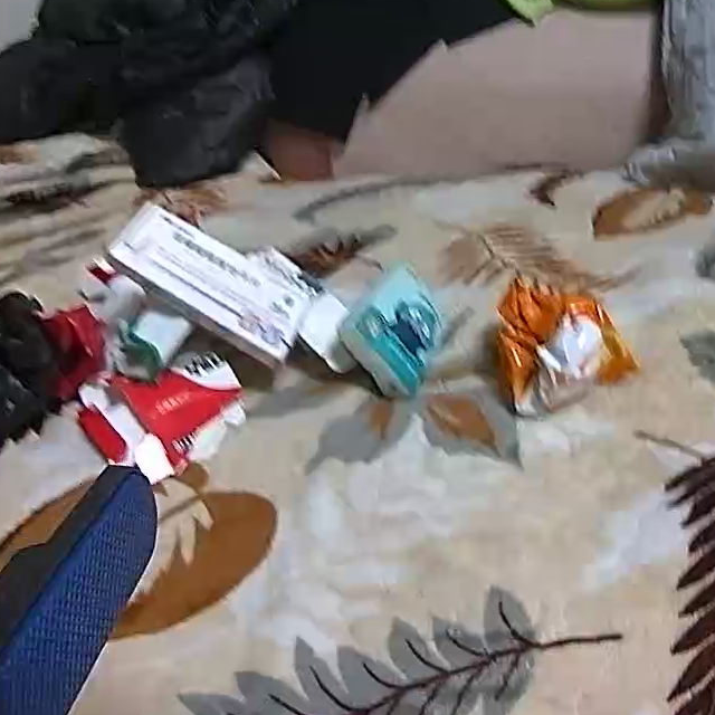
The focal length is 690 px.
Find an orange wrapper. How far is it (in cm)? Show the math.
Position in the image: (559, 341)
Endpoints: (499, 360), (605, 311)
Apparent size = √((605 − 499)² + (360 − 311)²) = 117 px
True size ≈ 6.4 cm
Distance from the camera = focal length × true size / apparent size = 690 × 6.4 / 117 = 37.7 cm
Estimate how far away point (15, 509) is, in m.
0.27
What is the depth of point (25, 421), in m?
0.33
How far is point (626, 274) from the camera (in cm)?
50.5
